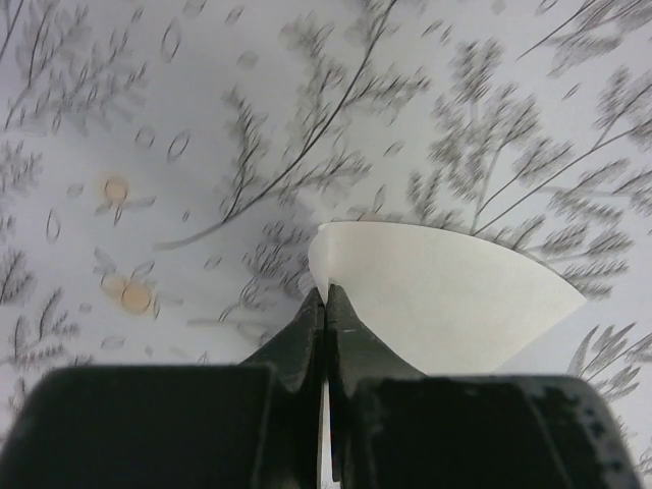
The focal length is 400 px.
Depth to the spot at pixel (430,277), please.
It's roughly 148 mm from the lens.
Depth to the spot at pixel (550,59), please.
It's roughly 122 mm from the lens.
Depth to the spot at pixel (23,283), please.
It's roughly 153 mm from the lens.
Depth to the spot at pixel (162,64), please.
It's roughly 125 mm from the lens.
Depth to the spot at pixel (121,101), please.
It's roughly 129 mm from the lens.
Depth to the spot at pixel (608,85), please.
It's roughly 124 mm from the lens.
